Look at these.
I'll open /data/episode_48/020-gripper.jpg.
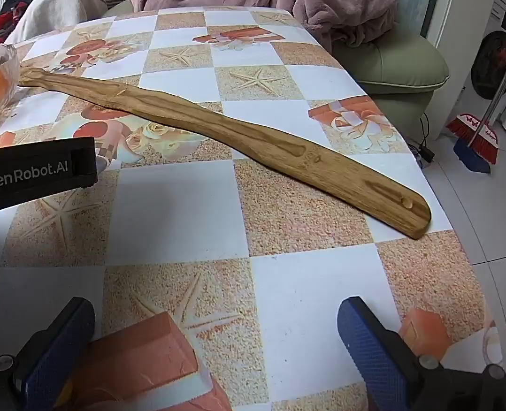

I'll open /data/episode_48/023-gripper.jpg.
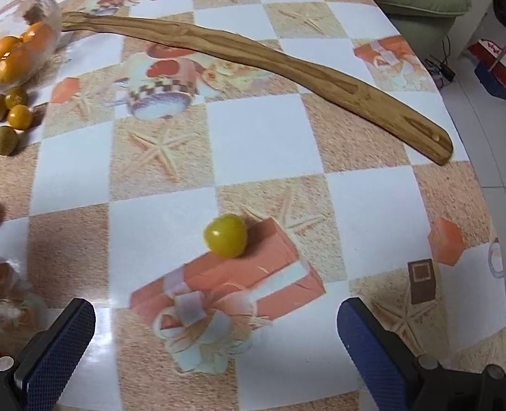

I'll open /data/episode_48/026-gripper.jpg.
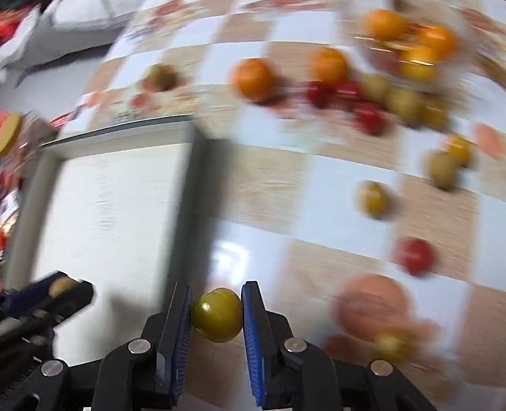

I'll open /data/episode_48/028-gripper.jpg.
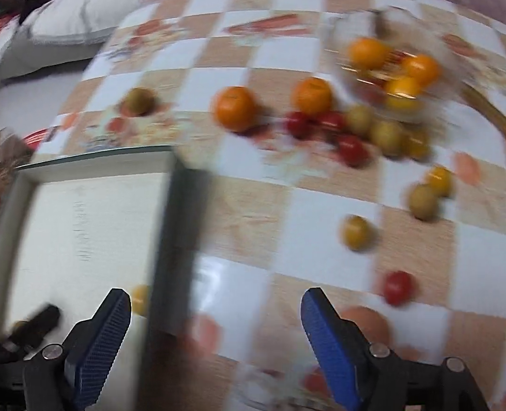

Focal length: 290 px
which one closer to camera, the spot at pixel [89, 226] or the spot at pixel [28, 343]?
spot at pixel [28, 343]

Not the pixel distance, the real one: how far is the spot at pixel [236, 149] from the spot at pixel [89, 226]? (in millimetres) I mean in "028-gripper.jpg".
146

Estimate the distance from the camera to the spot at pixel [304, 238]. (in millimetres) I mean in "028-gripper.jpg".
196

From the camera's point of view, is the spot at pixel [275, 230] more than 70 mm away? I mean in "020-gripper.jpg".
Yes

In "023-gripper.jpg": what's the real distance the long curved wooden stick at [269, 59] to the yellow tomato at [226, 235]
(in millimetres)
135

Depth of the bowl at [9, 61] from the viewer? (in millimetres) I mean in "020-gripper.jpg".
171

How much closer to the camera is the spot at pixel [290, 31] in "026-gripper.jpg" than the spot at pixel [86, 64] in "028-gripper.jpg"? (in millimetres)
1084

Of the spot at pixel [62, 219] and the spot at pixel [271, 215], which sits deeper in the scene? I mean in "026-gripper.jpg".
spot at pixel [62, 219]

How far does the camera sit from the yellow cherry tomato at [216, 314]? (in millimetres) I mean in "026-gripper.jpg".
104

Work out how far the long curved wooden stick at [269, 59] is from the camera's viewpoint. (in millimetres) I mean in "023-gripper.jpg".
192

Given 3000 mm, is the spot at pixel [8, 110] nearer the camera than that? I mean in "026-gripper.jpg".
Yes

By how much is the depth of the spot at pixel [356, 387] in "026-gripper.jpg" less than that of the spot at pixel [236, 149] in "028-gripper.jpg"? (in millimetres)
171

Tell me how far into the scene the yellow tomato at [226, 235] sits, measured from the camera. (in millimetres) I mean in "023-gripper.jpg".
140

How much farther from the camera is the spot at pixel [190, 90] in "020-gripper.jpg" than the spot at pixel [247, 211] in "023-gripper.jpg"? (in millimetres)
52

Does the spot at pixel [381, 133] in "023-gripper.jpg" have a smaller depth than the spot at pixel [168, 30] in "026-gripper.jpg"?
Yes

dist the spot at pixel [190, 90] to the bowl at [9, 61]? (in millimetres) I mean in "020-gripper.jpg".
184

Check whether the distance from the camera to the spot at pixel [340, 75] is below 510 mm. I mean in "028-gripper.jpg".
Yes

